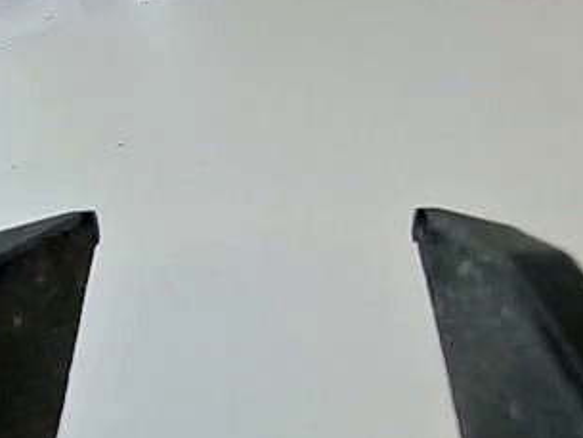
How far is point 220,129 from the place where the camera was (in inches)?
10.83

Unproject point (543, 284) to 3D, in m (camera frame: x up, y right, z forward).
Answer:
(-0.007, 0.029, 0.068)

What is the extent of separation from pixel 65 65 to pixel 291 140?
20.1cm

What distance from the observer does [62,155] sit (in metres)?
0.289

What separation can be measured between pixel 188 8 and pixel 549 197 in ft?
0.965

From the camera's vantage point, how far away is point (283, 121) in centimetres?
26.7

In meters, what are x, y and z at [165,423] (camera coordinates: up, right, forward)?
(-0.057, -0.035, 0.163)

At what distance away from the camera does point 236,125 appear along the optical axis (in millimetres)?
273

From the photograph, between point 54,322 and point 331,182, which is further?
point 331,182

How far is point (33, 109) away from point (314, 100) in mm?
173

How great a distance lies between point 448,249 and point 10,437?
2.50 inches

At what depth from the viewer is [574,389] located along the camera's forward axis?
59mm

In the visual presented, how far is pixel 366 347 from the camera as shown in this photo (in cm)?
16.8

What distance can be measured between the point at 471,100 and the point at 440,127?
22 mm

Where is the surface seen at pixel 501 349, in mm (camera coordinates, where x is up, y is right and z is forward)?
(-16, 25, 71)

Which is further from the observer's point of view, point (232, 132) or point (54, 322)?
point (232, 132)

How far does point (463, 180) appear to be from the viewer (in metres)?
0.211

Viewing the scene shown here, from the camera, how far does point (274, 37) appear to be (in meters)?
0.335

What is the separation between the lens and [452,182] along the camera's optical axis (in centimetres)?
21.2

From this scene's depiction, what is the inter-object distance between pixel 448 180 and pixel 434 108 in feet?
0.162
